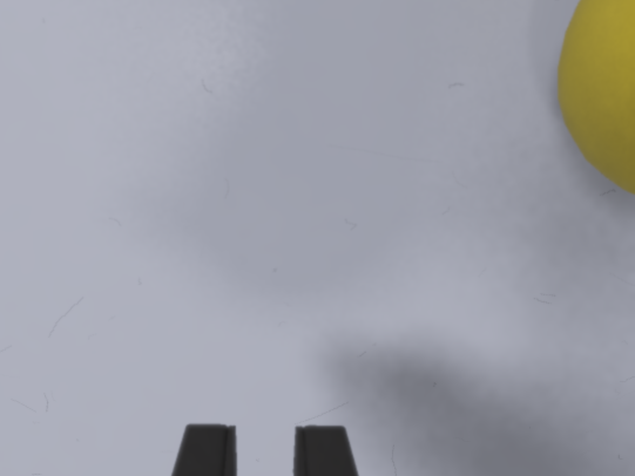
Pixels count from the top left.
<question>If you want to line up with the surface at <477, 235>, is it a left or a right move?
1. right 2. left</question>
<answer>1</answer>
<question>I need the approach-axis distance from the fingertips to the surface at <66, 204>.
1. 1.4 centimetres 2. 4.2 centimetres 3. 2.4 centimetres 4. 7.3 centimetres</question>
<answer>4</answer>
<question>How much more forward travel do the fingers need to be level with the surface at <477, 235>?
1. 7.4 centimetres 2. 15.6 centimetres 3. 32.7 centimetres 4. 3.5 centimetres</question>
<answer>1</answer>
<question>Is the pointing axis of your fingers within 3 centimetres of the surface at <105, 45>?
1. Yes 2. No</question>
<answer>2</answer>
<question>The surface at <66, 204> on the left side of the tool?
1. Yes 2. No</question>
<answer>1</answer>
